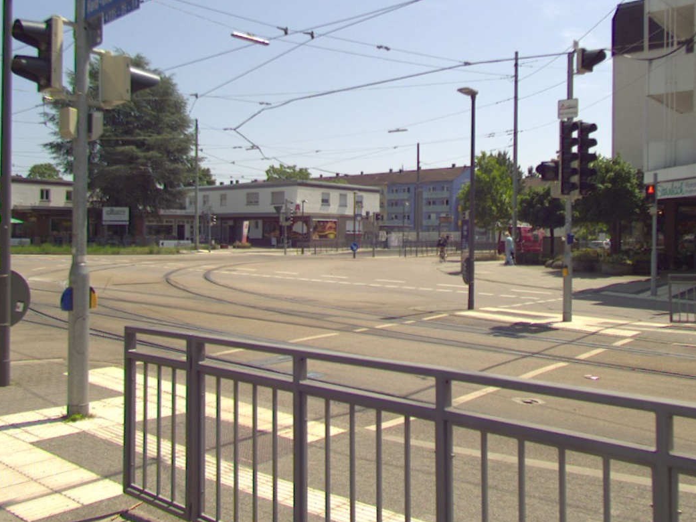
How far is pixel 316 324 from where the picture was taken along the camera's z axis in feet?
36.7

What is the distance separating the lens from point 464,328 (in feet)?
35.5

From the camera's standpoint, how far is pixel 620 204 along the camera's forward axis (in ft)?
88.1

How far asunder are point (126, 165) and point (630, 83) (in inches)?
1739

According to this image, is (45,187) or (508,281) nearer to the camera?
(508,281)

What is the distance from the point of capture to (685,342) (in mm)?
9622

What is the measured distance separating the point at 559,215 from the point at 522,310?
2302cm

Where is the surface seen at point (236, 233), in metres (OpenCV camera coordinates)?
(-13.35, -3.26, 79.73)

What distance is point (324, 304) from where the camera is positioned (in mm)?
14229

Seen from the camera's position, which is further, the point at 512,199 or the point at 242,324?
the point at 512,199

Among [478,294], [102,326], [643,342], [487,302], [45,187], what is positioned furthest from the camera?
[45,187]

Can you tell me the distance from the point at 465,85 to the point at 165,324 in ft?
25.7

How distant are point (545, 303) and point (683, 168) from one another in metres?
8.21

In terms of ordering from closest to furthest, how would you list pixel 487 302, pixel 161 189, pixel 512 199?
pixel 487 302
pixel 512 199
pixel 161 189

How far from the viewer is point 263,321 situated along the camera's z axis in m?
11.3

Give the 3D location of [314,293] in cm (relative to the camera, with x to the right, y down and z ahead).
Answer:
(-83, 78, 1670)

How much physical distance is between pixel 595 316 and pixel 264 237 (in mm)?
65049

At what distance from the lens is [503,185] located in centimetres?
4561

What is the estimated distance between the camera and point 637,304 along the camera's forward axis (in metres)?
15.9

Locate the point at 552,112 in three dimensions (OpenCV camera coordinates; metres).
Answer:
(3.89, -2.74, 12.56)

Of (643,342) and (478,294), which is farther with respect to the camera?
(478,294)

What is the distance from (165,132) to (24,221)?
16.7 m

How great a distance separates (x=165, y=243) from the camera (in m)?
59.3
